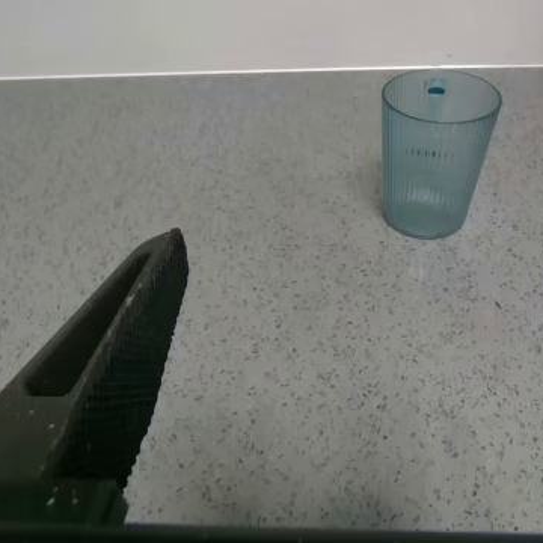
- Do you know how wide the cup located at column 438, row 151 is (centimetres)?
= 7.3
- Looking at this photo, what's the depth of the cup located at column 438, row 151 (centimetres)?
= 33.4
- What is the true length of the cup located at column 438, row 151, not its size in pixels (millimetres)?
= 131
